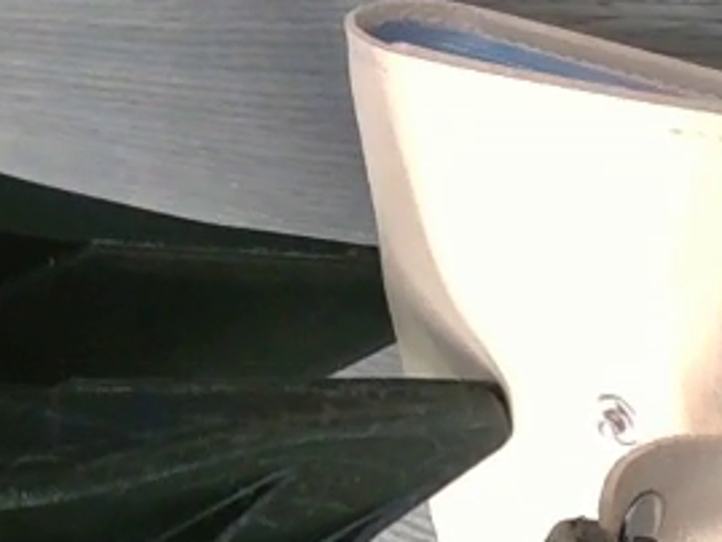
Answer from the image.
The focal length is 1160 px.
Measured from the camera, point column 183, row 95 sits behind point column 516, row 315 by 8 cm.
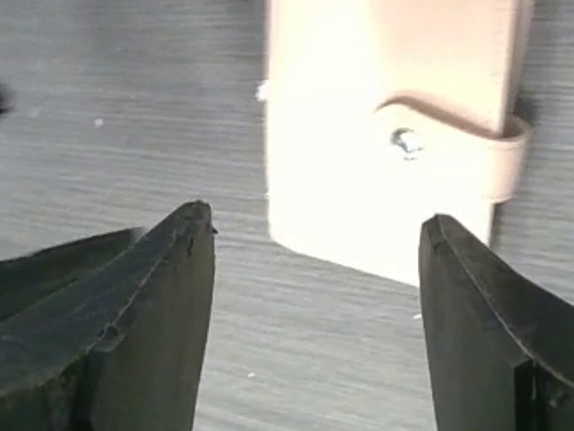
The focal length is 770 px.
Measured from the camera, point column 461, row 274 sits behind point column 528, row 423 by 4 cm.
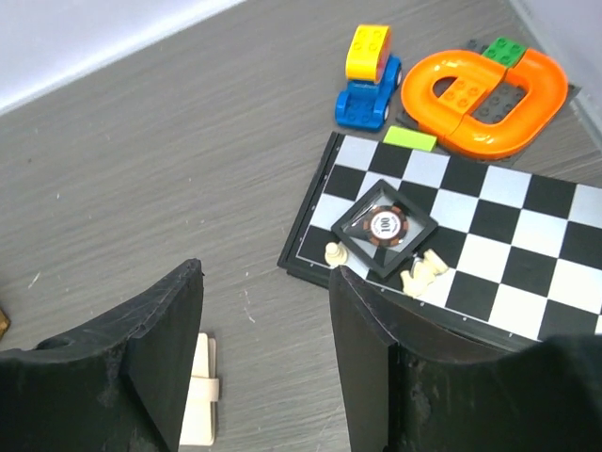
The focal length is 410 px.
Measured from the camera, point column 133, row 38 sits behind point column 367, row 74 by 19 cm.
